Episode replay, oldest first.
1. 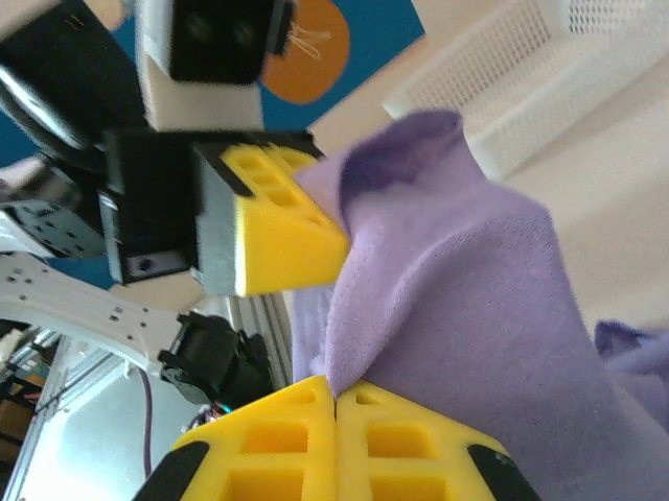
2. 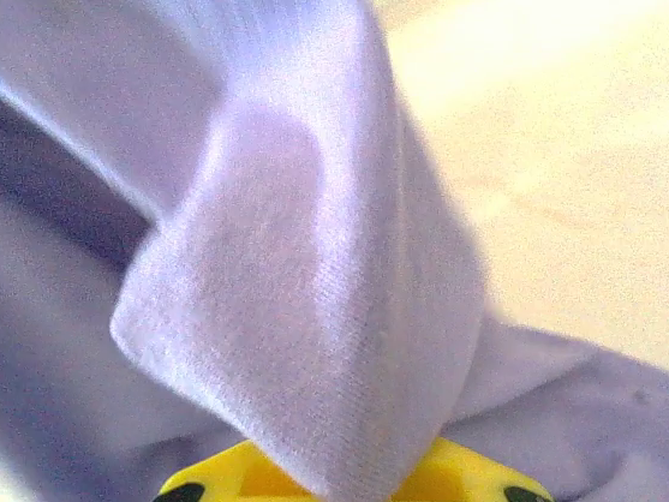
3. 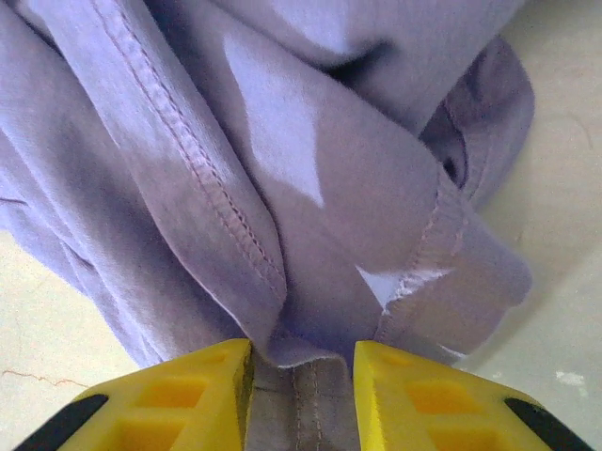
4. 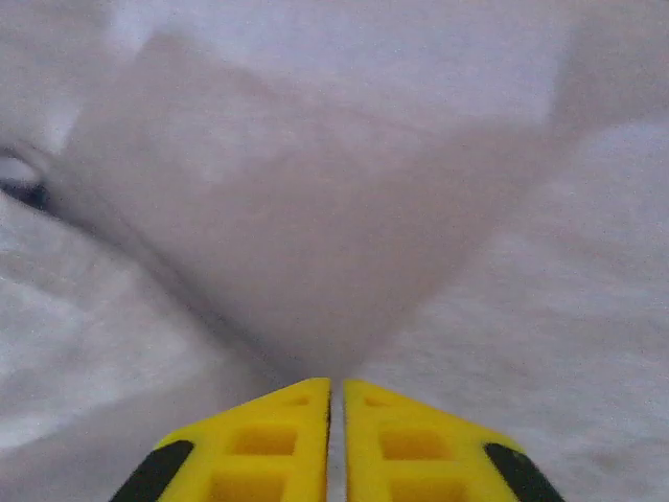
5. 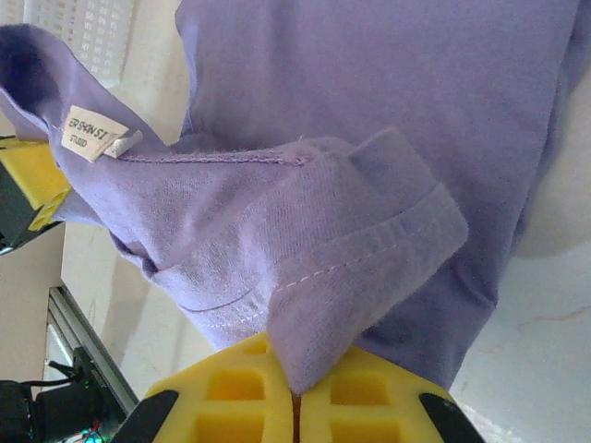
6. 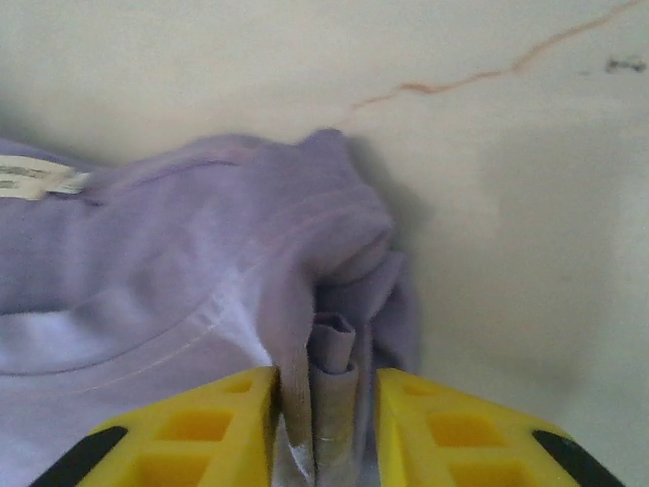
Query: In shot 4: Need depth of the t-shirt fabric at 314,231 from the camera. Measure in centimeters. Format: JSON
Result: {"value_cm": 12.8}
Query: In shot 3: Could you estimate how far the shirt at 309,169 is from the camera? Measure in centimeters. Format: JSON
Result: {"value_cm": 7.6}
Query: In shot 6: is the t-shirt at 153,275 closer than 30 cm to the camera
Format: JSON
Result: {"value": true}
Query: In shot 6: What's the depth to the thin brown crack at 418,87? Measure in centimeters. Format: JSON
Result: {"value_cm": 9.7}
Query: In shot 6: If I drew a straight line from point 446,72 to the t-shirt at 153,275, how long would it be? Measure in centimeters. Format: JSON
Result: {"value_cm": 9.8}
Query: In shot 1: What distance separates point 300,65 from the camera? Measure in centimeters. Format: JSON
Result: {"value_cm": 64.5}
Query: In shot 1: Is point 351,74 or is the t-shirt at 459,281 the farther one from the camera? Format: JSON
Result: {"value": "point 351,74"}
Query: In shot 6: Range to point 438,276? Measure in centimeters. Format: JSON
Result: {"value_cm": 10.2}
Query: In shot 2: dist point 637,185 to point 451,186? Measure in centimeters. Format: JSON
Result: {"value_cm": 12.1}
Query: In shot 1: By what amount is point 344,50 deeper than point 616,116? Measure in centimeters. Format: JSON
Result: {"value_cm": 14.8}
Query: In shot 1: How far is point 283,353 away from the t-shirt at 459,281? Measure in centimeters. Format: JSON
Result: {"value_cm": 50.3}
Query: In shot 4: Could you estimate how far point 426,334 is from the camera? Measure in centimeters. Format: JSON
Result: {"value_cm": 12.8}
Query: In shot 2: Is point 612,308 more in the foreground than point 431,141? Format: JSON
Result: {"value": true}
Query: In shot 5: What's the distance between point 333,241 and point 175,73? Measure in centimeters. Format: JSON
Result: {"value_cm": 33.3}
